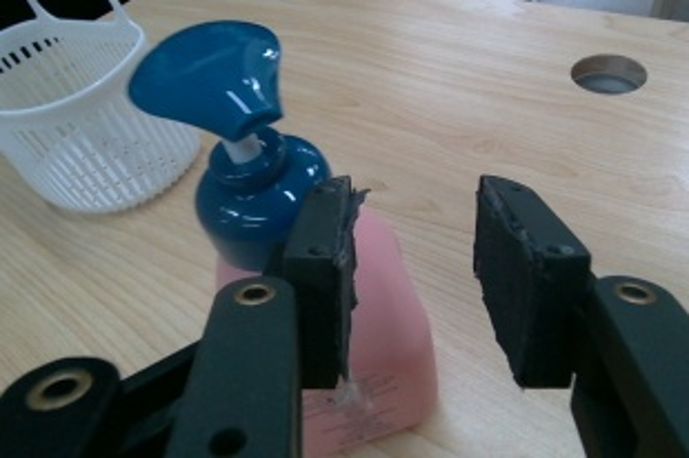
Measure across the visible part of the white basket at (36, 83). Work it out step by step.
Real span ~ 10.5 cm
Opposite edges: (3, 152), (138, 29)
Apparent span = sqrt((138 - 3)**2 + (152 - 29)**2) = 183 px
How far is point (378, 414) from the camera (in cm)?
17.8
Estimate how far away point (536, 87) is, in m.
0.339
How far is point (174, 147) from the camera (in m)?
0.315
